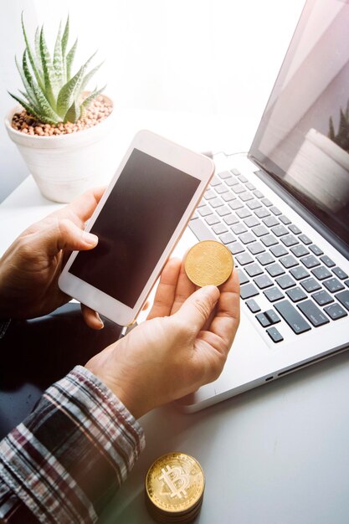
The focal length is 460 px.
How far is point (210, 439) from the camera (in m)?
0.36
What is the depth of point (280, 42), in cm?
56.6
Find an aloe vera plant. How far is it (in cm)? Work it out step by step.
Position in the image: (53, 79)
Edge pixels: (22, 13), (64, 121)
Size in pixels = √((64 − 22)² + (121 − 13)²) = 116 px
Real size ≈ 12.6 cm
Depth = focal length × real size ÷ size in pixels = 460 × 12.6 ÷ 116 = 50.0 cm
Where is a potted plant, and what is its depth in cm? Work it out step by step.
Position in the image: (60, 119)
Edge pixels: (42, 28), (72, 197)
Size in pixels = √((72 − 42)² + (197 − 28)²) = 172 px
Real size ≈ 18.9 cm
Depth = focal length × real size ÷ size in pixels = 460 × 18.9 ÷ 172 = 50.5 cm
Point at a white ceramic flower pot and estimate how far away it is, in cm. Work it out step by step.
Position in the image: (66, 158)
Edge pixels: (21, 154), (113, 162)
Size in pixels = √((113 − 21)² + (162 − 154)²) = 92 px
Real size ≈ 10.3 cm
Depth = focal length × real size ÷ size in pixels = 460 × 10.3 ÷ 92 = 51.5 cm
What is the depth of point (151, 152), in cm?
42.5
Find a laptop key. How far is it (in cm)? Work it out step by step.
Position in the image: (292, 317)
Edge pixels: (278, 302), (305, 331)
Size in pixels = √((305 − 278)² + (331 − 302)²) = 40 px
Real size ≈ 3.6 cm
Depth = focal length × real size ÷ size in pixels = 460 × 3.6 ÷ 40 = 41.4 cm
